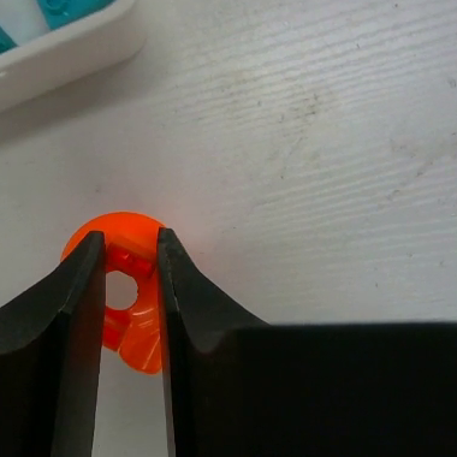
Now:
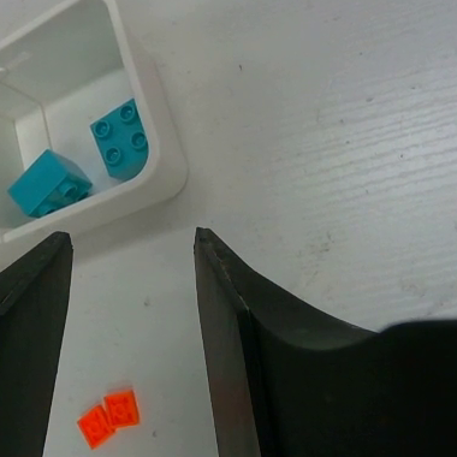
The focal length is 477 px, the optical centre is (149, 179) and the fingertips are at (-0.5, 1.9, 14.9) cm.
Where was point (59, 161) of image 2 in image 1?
out of view
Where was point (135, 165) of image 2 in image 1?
[86, 11]
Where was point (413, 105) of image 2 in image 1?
out of view
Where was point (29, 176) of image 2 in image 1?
out of view
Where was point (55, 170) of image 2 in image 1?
out of view
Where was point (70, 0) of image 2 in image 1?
out of view
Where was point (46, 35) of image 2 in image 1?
out of view
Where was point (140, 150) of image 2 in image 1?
out of view
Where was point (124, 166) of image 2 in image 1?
[70, 14]
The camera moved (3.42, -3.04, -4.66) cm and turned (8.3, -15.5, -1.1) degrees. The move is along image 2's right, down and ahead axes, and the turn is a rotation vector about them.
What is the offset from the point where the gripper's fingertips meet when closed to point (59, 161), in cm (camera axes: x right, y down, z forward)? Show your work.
Same point in image 1: out of view, so can't triangulate
Depth by eye ≈ 24.3 cm
Right of the camera = (x − centre x) × depth / focal length = (59 − 149) × 24.3 / 477 = -4.6 cm
Down from the camera = (y − centre y) × depth / focal length = (161 − 179) × 24.3 / 477 = -0.9 cm
From the fingertips = (right, down, depth) − fingertips = (-4.6, -0.9, 24.3) − (-0.5, 1.9, 14.9) = (-4.1, -2.8, 9.4) cm
Between the fingers? no
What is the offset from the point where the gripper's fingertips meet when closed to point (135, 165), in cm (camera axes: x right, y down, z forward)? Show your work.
Same point in image 1: (86, 11)
Lens distortion: small
Corrected for the turn = (86, 11) rotated by (-8.3, 15.5, 1.1) degrees = (218, 86)
Shift in x = 218 − 135 = 83 px
Pixels from centre = 218 − 149 = 69 px
Depth = (focal length × move right − pixels from centre × move ahead) / shift = (477 × 3.42 − 69 × (-4.66)) / 83 = (1631.34 − (-321.54)) / 83 = 1952.88 / 83 = 23.5 cm
Right of the camera = (x − centre x) × depth / focal length = (135 − 149) × 23.5 / 477 = -0.7 cm
Down from the camera = (y − centre y) × depth / focal length = (165 − 179) × 23.5 / 477 = -0.7 cm
From the fingertips = (right, down, depth) − fingertips = (-0.7, -0.7, 23.5) − (-0.5, 1.9, 14.9) = (-0.2, -2.6, 8.6) cm
Between the fingers? no
